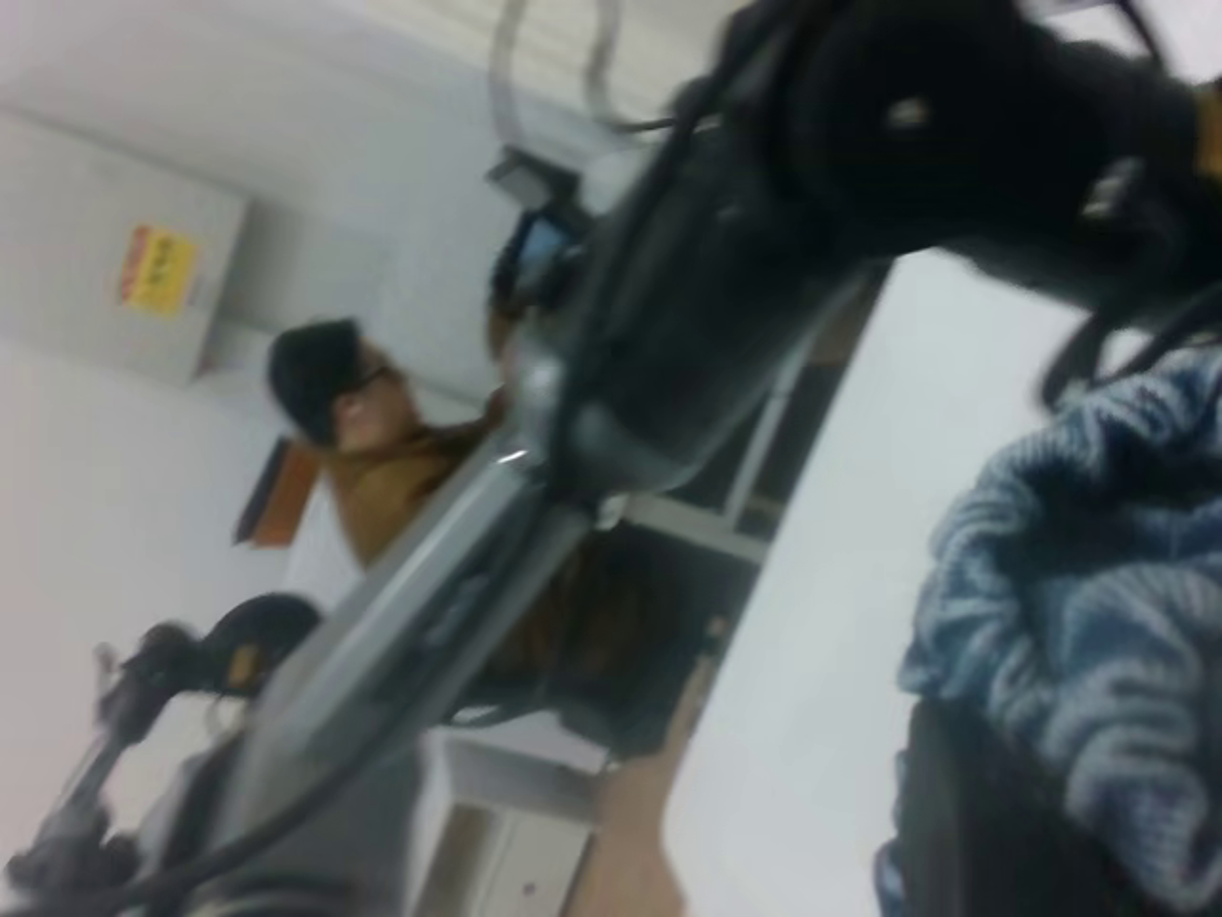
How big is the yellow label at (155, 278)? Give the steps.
Actual size ~ 22.7 cm
Opposite edges: (147, 312), (169, 229)
Apparent size = sqrt((169 - 147)**2 + (312 - 229)**2) = 86 px
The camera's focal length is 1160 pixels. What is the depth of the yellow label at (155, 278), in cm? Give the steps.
Distance = focal length * actual size / apparent size = 1160 * 22.7 / 86 = 306.2 cm
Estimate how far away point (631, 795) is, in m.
3.30
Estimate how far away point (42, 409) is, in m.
3.12
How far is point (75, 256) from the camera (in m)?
3.04
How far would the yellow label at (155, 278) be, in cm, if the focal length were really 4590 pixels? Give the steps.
Distance = focal length * actual size / apparent size = 4590 * 22.7 / 86 = 1211.5 cm
